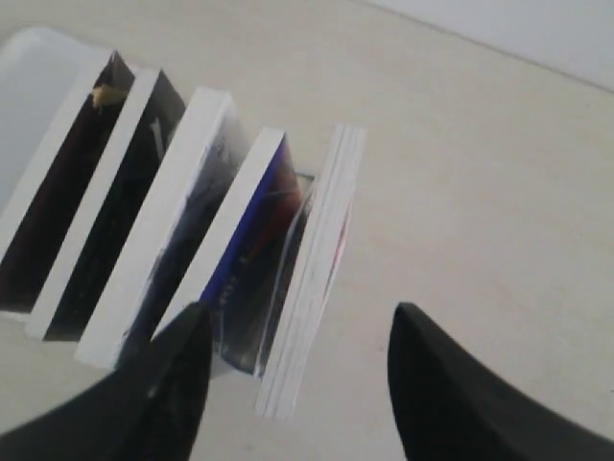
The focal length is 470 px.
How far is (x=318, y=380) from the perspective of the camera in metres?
0.406

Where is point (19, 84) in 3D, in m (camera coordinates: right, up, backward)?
(-0.285, 0.126, -0.476)

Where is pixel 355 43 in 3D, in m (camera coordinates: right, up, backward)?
(0.052, 0.173, -0.491)

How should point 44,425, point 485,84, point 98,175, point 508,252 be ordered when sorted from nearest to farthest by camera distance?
point 44,425, point 98,175, point 508,252, point 485,84

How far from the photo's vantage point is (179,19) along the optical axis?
50.1 centimetres

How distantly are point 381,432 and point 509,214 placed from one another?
226mm

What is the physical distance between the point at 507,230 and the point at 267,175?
29.1 cm

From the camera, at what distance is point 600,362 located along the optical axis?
0.410 metres

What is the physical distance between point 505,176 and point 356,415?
0.844ft

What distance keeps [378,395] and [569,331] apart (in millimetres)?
176

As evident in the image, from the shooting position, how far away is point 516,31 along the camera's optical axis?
0.459 meters

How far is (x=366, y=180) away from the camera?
45.2cm

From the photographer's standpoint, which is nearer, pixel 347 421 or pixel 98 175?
pixel 98 175

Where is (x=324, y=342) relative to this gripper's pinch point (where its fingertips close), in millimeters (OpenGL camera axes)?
(17, -83, -294)

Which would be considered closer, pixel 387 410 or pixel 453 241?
pixel 387 410

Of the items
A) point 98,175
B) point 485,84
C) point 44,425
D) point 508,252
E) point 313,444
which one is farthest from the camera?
point 485,84

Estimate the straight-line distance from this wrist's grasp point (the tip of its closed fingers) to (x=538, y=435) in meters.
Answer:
0.063

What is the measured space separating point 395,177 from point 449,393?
0.382m

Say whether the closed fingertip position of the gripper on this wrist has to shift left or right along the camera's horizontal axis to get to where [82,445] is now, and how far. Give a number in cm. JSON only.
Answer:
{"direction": "left", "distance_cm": 2.8}

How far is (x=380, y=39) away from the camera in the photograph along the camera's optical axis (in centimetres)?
49.2

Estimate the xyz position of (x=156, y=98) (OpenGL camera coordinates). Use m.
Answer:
(-0.078, 0.059, -0.249)

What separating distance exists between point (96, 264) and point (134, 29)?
13.73 inches

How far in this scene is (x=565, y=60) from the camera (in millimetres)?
468

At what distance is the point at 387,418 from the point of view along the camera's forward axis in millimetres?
399

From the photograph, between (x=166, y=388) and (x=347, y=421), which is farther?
(x=347, y=421)

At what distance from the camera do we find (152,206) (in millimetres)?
226

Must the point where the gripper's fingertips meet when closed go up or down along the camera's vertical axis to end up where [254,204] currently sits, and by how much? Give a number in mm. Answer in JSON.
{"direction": "up", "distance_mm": 35}
